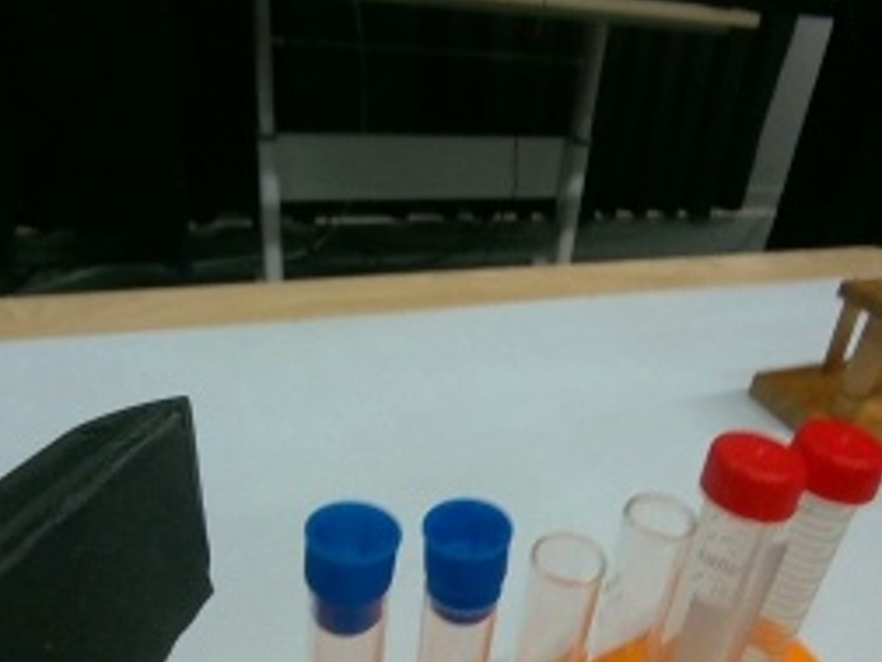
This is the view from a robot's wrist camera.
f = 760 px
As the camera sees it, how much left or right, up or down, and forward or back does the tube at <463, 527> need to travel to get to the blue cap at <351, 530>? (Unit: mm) 20 left; 0 down; 2 back
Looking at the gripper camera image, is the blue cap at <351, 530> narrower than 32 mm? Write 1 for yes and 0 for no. 1
